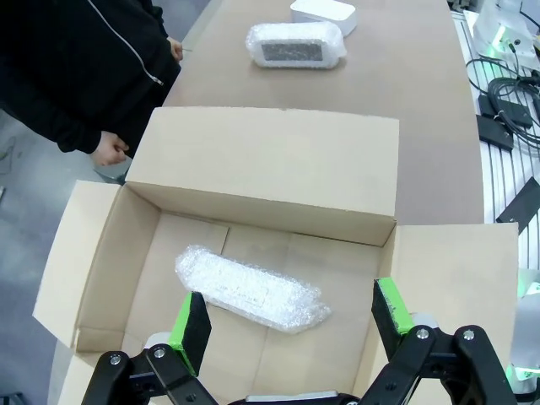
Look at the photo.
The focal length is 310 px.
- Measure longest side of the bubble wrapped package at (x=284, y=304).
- 19.2 cm.
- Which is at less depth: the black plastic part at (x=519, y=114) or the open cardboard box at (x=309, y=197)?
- The open cardboard box.
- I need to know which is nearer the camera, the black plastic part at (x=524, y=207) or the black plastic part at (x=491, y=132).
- The black plastic part at (x=524, y=207).
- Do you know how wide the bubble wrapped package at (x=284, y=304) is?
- 5.7 cm.
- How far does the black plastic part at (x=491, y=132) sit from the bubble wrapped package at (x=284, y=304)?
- 59.6 cm.
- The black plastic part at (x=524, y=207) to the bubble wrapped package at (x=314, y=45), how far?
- 52.1 cm.
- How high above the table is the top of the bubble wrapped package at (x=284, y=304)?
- 8.5 cm.
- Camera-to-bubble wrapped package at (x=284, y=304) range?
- 30.7 cm.
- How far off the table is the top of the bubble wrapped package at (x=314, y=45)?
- 7.9 cm.
